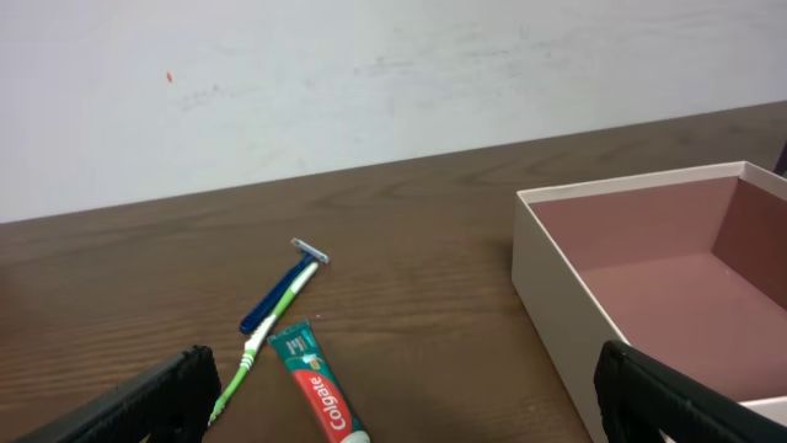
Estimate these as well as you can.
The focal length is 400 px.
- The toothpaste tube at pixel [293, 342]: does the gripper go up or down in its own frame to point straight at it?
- In the end effector's frame, pointing straight at the toothpaste tube at pixel [293, 342] requires the gripper to move down.
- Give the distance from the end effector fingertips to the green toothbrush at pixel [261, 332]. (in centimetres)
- I'd put it at 26.3 cm.
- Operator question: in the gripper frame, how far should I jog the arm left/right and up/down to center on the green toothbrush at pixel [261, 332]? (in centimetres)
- It's 11.1 cm left and 15.3 cm down in the gripper's frame.
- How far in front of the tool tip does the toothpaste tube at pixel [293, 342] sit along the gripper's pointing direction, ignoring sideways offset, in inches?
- About 6.7 in along the axis.
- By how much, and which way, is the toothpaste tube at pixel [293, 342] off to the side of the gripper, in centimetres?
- Looks like 8.1 cm left.
